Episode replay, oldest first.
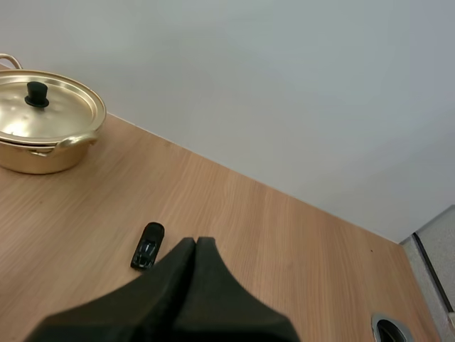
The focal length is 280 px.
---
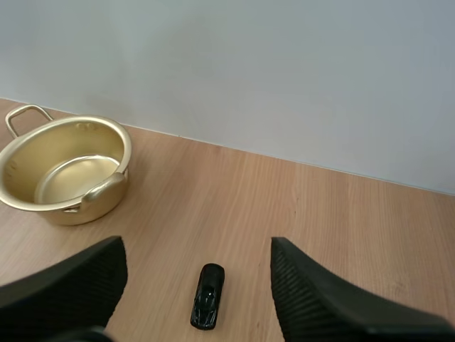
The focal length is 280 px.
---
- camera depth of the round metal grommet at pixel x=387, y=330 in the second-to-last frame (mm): 424
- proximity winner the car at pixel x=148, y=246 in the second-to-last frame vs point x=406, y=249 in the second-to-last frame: car at pixel x=148, y=246 in the second-to-last frame
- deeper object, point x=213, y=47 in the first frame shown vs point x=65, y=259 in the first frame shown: point x=213, y=47 in the first frame shown
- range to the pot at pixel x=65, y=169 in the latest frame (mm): 409
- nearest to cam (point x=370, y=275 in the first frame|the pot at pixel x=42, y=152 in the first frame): pot at pixel x=42, y=152 in the first frame
